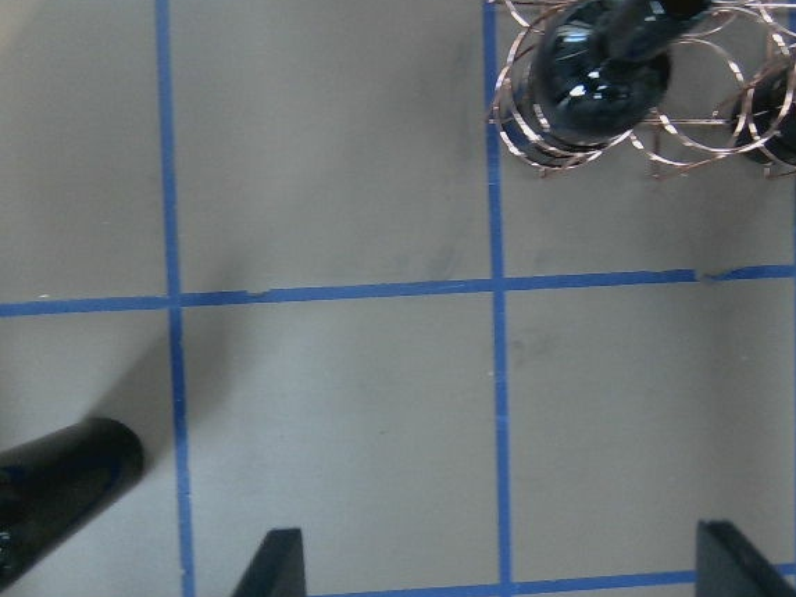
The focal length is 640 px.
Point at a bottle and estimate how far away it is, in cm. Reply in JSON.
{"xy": [600, 65], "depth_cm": 30.4}
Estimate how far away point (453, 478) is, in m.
0.50
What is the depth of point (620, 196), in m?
0.49
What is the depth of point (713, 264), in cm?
49.9
